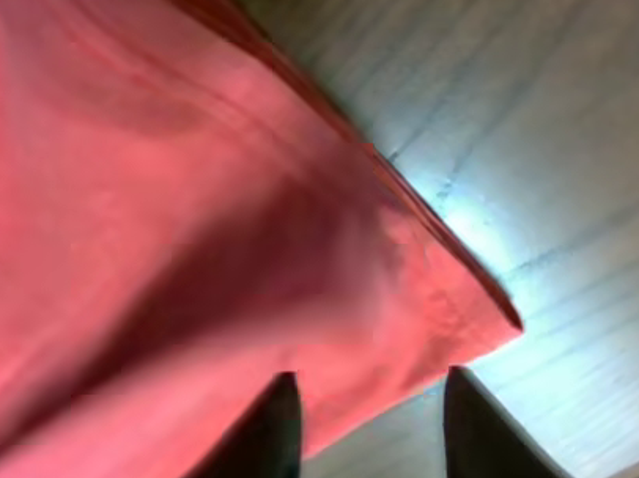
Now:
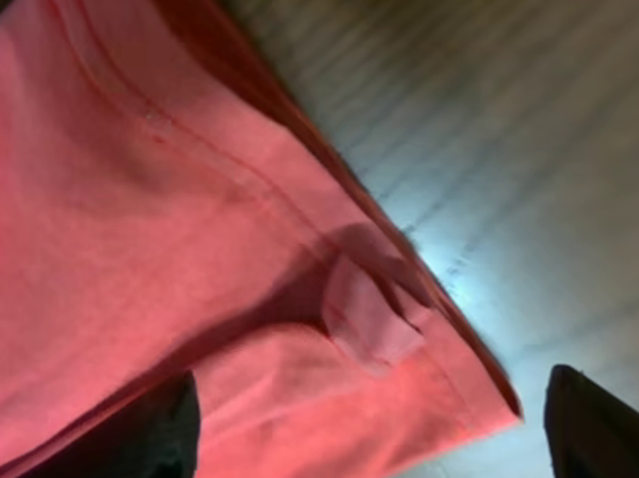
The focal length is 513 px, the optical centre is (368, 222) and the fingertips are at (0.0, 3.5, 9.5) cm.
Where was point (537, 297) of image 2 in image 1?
[529, 213]
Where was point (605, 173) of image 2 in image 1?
[584, 82]
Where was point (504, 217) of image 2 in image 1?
[488, 135]
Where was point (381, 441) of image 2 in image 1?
[393, 365]
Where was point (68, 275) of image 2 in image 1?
[76, 222]
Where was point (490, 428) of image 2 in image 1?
[493, 343]
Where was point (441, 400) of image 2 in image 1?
[443, 319]
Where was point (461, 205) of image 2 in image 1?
[445, 126]
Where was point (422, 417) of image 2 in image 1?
[428, 338]
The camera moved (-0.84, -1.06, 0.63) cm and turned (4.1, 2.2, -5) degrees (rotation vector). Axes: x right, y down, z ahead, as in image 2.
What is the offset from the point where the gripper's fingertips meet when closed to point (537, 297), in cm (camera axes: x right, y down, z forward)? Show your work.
In image 1: (529, 213)
Lens distortion: small
With the camera's turn undone = (529, 213) rotated by (-4.1, -2.2, 5) degrees = (507, 263)
Parallax in y = 263 - 297 = -34 px
Pixels from centre = 263 - 222 = 41 px
Depth = (focal length * move down - pixels from centre * move ahead) / parallax = (513 * (-1.06) - 41 * 0.63) / (-34) = (-543.78 - 25.83) / (-34) = -569.61 / (-34) = 16.8 cm
Right of the camera = (x - centre x) * depth / focal length = (537 - 368) * 16.8 / 513 = 5.5 cm
Down from the camera = (y - centre y) * depth / focal length = (297 - 222) * 16.8 / 513 = 2.5 cm
Offset = (right, down, depth) - fingertips = (5.5, 2.5, 16.8) - (0.0, 3.5, 9.5) = (5.5, -1.0, 7.3) cm
Between the fingers? no
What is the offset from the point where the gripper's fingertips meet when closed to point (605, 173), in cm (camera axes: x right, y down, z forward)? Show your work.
In image 1: (584, 82)
Lens distortion: small
With the camera's turn undone = (584, 82) rotated by (-4.1, -2.2, 5) degrees = (567, 140)
Parallax in x = 567 - 605 = -38 px
Pixels from centre = 567 - 368 = 199 px
Depth = (focal length * move right - pixels from centre * move ahead) / parallax = (513 * (-0.84) - 199 * 0.63) / (-38) = (-430.92 - 125.37) / (-38) = -556.29 / (-38) = 14.6 cm
Right of the camera = (x - centre x) * depth / focal length = (605 - 368) * 14.6 / 513 = 6.7 cm
Down from the camera = (y - centre y) * depth / focal length = (173 - 222) * 14.6 / 513 = -1.4 cm
Offset = (right, down, depth) - fingertips = (6.7, -1.4, 14.6) - (0.0, 3.5, 9.5) = (6.7, -4.9, 5.1) cm
Between the fingers? no
